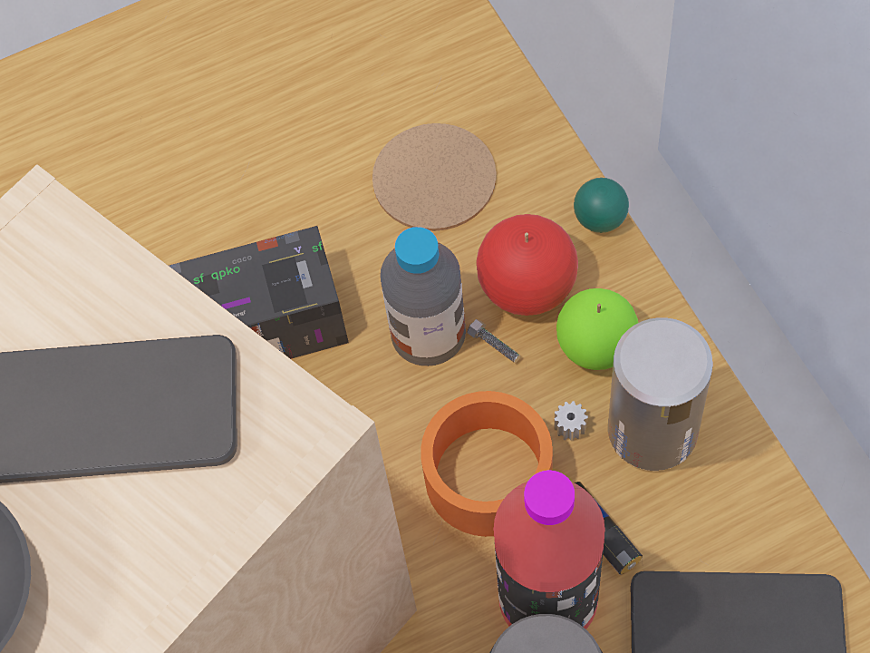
**Question:** how far is it the can at x=658, y=393 to the ball at x=601, y=205
(Unit: cm)
**Answer:** 21

**Question:** how far is it the bolt at x=492, y=340 to the spot at x=48, y=163
(Unit: cm)
**Answer:** 40

**Question:** how far is it the spot at x=269, y=526 to the spot at x=473, y=333
(Unit: cm)
**Answer:** 43

**Question:** how far is it the spot at x=716, y=619 to the spot at x=467, y=196
(Unit: cm)
**Answer:** 39

**Question:** how far is it the spot at x=394, y=9 to the spot at x=736, y=229
(Unit: cm)
**Answer:** 71

**Question:** Quick one: depth of the ball at x=601, y=205, in cm?
**Answer:** 125

